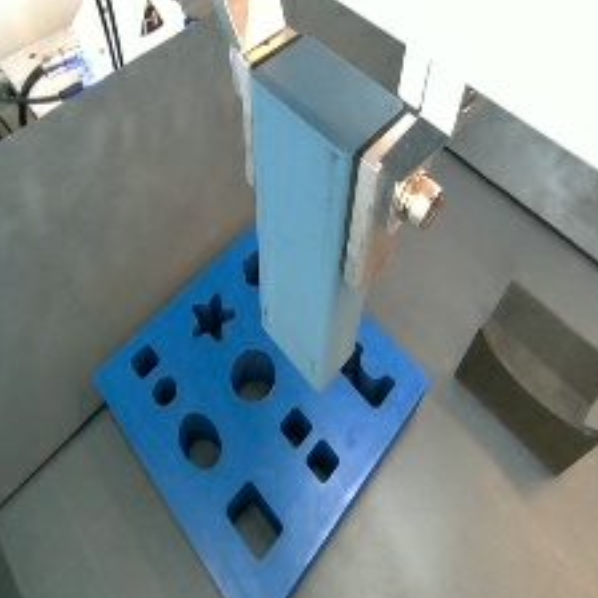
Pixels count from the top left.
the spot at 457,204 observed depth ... 0.58 m
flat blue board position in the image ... 257,431
